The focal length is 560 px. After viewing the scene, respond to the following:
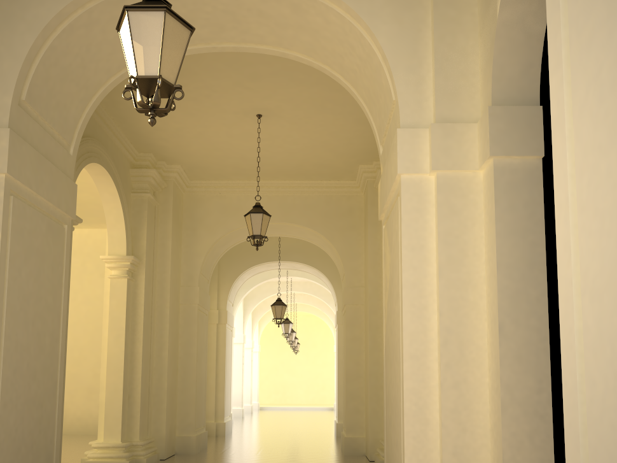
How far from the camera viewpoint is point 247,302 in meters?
27.0

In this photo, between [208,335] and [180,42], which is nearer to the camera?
[180,42]

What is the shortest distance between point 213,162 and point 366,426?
6.95 metres

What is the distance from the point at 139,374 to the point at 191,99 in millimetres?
5520

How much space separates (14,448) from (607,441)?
17.2 feet

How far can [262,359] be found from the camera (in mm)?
39066

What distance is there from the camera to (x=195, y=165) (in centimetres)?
1312

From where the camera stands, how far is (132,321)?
1155cm

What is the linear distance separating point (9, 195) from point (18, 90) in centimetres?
101

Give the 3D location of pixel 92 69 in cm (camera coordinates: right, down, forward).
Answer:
(-238, -175, 651)

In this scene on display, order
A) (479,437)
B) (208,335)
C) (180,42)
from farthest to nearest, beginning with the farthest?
(208,335) → (479,437) → (180,42)

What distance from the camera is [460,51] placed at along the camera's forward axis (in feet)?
17.7

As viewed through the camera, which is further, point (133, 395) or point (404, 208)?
point (133, 395)

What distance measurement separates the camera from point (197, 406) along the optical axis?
13054mm

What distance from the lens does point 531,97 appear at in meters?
4.93

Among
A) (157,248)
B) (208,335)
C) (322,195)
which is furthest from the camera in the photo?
(208,335)

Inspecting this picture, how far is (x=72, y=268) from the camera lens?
18284mm

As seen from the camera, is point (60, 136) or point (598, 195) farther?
point (60, 136)

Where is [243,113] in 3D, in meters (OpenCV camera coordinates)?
(-1.18, -2.12, 10.71)

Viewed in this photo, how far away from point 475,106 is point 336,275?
13.2 meters

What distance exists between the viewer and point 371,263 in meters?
12.6

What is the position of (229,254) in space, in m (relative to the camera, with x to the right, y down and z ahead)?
(-2.57, 0.76, 18.35)

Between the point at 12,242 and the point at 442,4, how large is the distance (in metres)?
4.54
